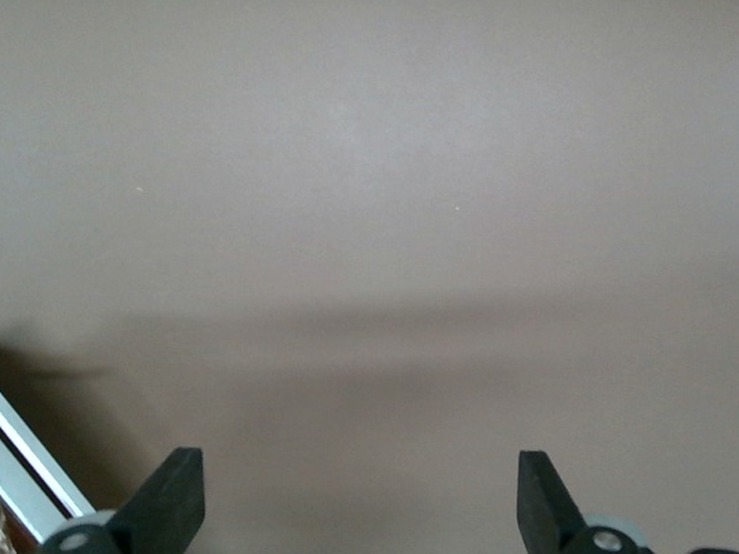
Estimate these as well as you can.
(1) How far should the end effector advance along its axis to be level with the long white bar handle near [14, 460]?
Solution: 23.9 cm
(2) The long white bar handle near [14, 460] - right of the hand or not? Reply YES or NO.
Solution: NO
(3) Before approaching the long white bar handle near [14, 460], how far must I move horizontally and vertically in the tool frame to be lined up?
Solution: left by 29.0 cm, then down by 14.8 cm
